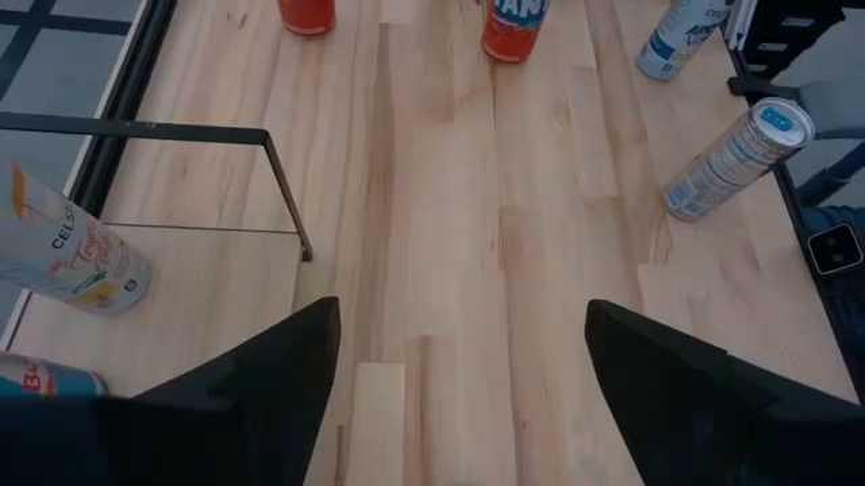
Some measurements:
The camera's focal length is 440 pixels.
The blue-tab can at 31,377 is the target. How far do I shift sideways and vertically to align? Left 23.3 centimetres / down 9.4 centimetres.
Sideways distance, fingertips to the white can at 68,258? Left 23.1 centimetres.
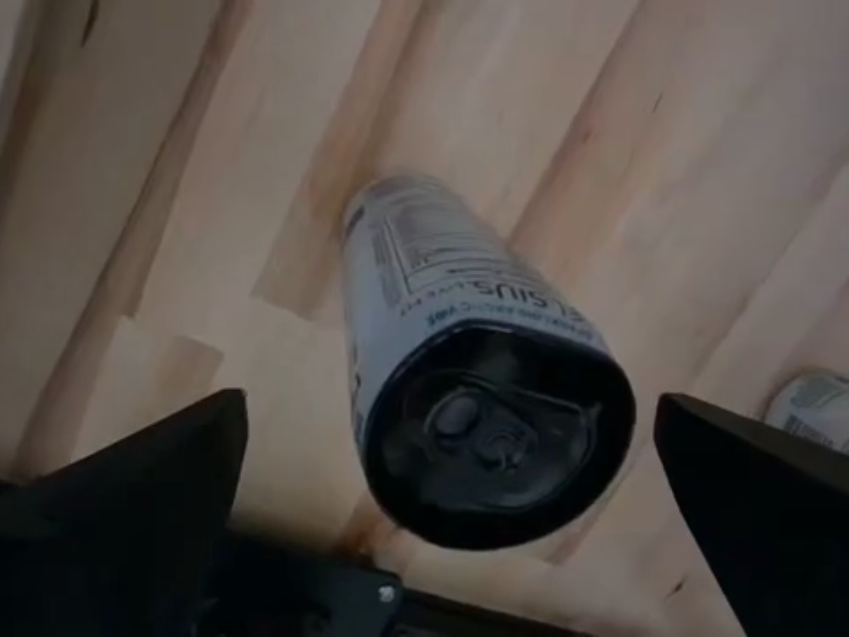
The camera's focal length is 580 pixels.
The can at 494,397 is the target. How far do I shift sideways and vertically to align? Right 0.5 centimetres / up 0.4 centimetres.
